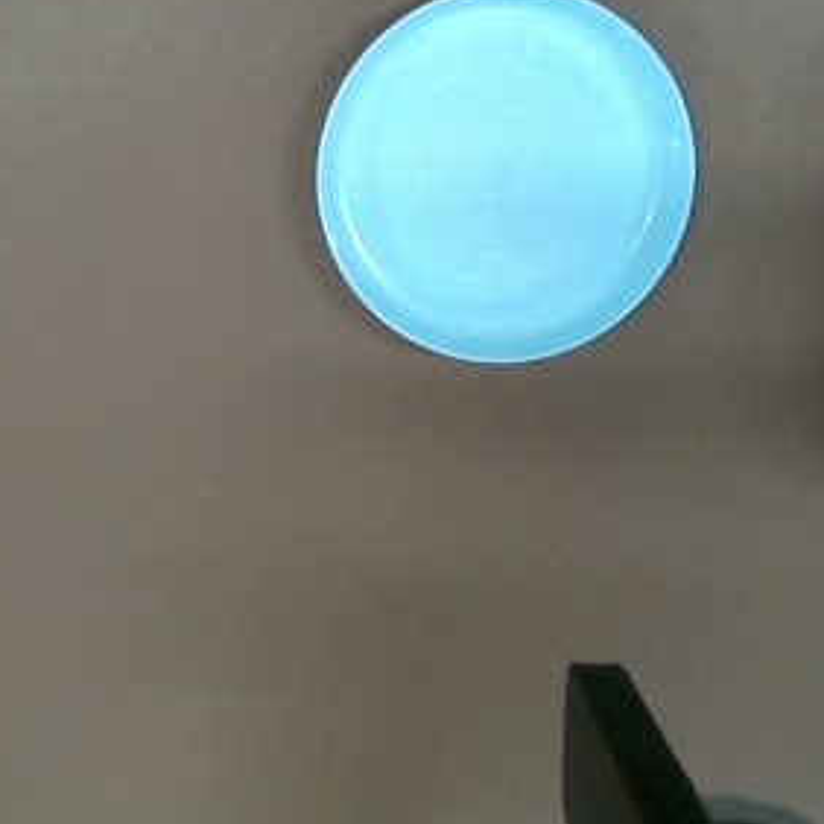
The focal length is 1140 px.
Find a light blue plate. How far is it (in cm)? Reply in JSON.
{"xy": [509, 141], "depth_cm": 56.4}
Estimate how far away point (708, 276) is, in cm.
58.6
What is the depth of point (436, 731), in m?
0.631
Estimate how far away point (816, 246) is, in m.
0.583
